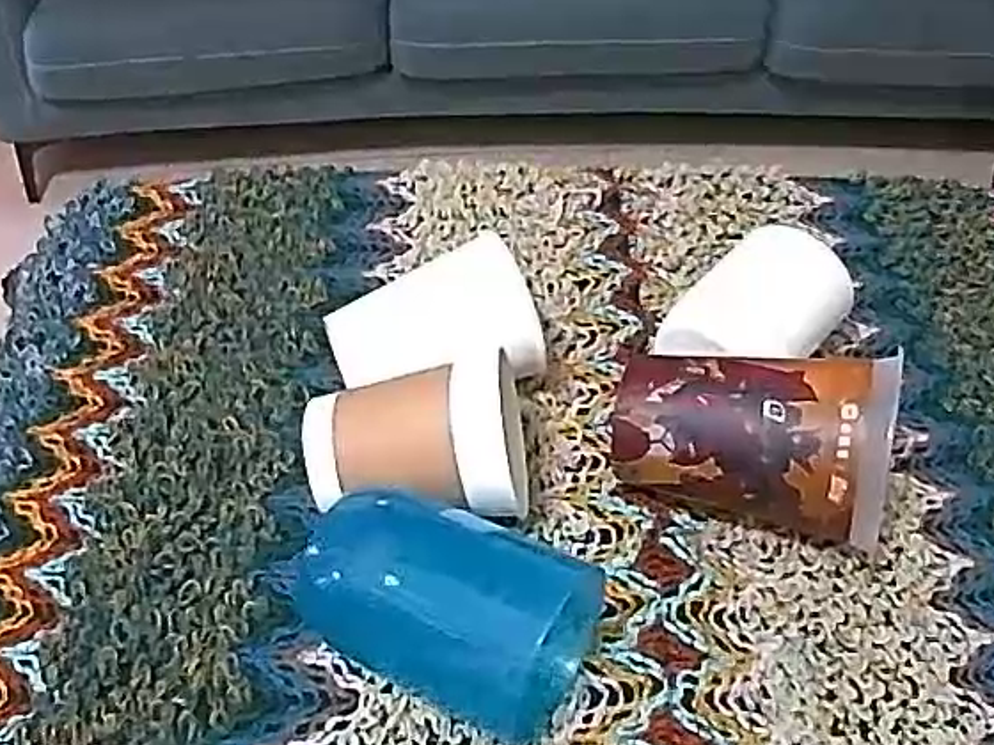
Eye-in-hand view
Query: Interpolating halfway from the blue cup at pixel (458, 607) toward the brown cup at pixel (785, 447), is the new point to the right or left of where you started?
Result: Right
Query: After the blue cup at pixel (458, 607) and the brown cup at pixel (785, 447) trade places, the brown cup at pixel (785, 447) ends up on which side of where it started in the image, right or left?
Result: Left
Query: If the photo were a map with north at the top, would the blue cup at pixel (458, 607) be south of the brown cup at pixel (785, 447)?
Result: Yes
